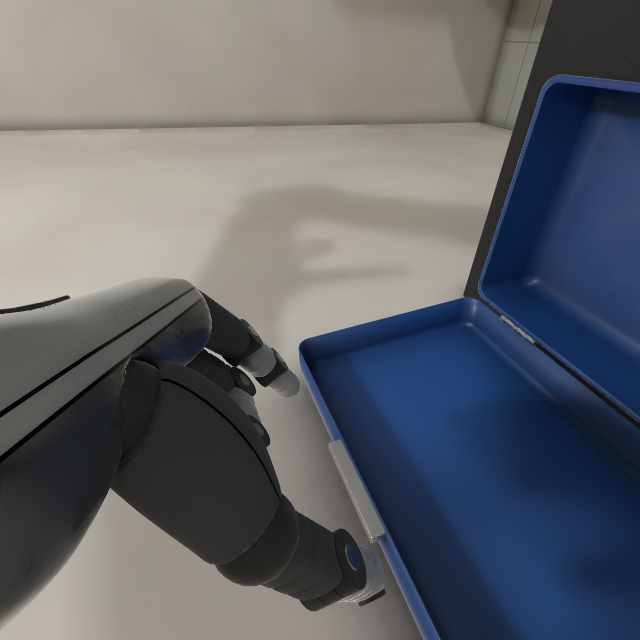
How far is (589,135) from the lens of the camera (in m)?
0.283

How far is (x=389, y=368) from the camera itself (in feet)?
1.058

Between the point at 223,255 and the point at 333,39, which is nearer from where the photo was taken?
the point at 223,255

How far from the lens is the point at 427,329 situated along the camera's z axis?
355mm

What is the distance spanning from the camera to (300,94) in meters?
1.239

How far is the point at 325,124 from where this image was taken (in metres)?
1.317

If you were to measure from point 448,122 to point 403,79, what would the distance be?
0.842 feet

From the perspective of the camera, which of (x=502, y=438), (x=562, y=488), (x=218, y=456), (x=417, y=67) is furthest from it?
(x=417, y=67)

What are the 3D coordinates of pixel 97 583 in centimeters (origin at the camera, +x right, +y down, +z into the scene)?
(-11.7, 13.8, 20.5)

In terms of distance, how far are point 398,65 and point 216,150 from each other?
73.9 centimetres

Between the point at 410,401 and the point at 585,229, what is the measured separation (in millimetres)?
188

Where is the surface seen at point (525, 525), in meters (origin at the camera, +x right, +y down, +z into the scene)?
(0.116, 0.116, 0.220)

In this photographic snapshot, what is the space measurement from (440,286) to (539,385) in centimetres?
19.7

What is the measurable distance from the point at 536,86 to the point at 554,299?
17.6 centimetres

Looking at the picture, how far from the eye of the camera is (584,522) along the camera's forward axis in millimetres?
220

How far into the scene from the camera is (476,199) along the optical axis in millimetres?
748

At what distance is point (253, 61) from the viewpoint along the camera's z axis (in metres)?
1.146

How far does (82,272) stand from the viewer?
462 millimetres

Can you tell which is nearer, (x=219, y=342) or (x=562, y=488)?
(x=219, y=342)

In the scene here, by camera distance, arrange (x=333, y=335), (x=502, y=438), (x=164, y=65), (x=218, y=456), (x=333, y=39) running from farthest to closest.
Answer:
(x=333, y=39) → (x=164, y=65) → (x=333, y=335) → (x=502, y=438) → (x=218, y=456)

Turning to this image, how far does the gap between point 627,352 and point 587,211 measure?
108 mm

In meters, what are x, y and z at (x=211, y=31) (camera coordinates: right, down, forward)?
(-0.298, -0.792, 1.074)

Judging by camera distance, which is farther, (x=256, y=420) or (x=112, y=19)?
(x=112, y=19)
